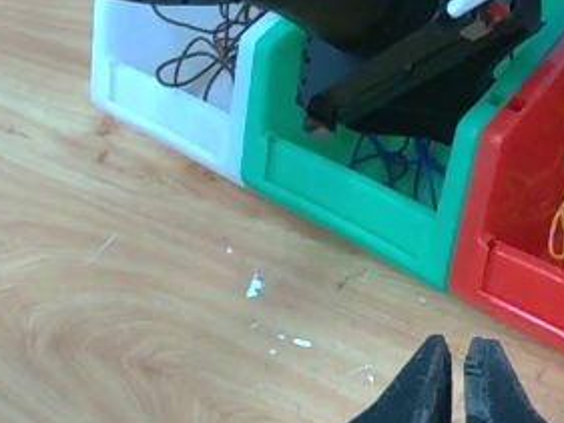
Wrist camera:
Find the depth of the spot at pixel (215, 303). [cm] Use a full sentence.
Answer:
The spot at pixel (215, 303) sits 41.0 cm from the camera.
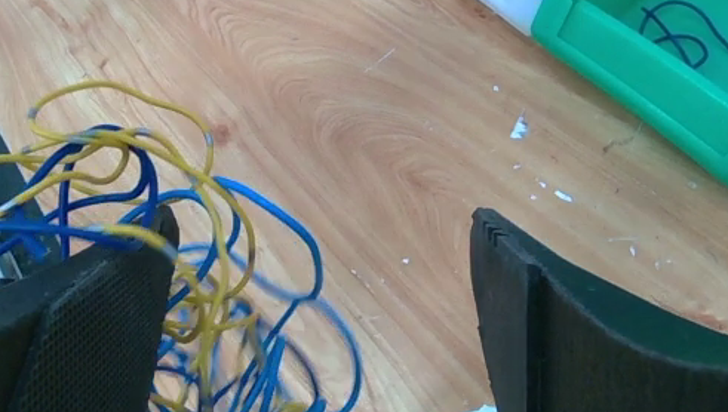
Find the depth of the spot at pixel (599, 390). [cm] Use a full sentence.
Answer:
The spot at pixel (599, 390) sits 7.7 cm from the camera.
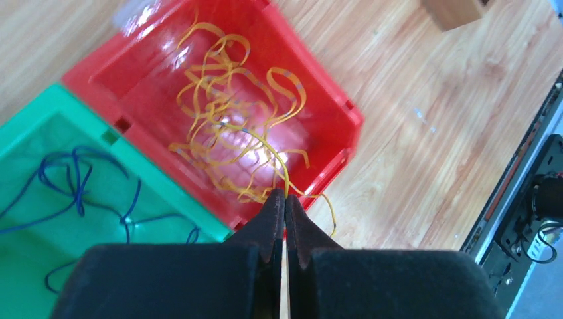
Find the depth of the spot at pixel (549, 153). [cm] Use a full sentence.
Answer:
The spot at pixel (549, 153) sits 43.2 cm from the camera.
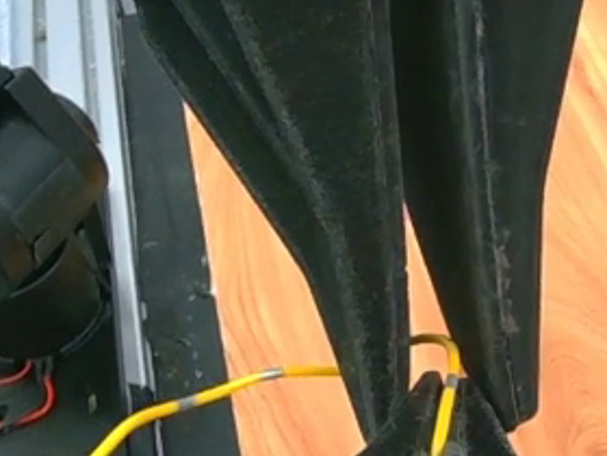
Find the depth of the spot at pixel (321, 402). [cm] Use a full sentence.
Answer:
The spot at pixel (321, 402) sits 46.1 cm from the camera.
